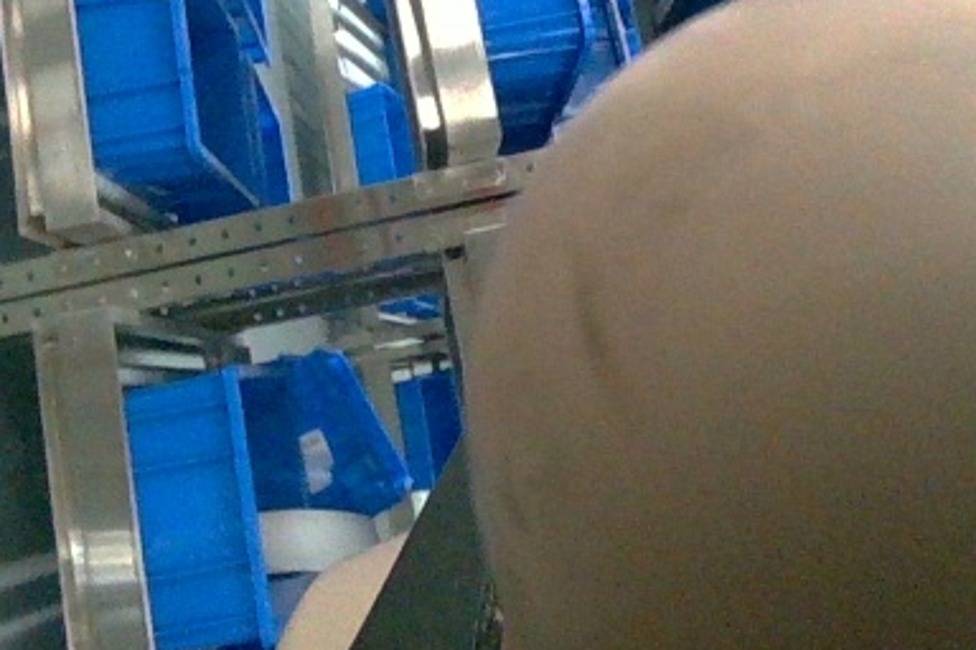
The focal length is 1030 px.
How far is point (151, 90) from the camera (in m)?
1.43
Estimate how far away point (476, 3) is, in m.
1.38
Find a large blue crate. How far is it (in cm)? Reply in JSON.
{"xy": [189, 448], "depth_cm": 132.9}
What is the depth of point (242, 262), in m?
1.48
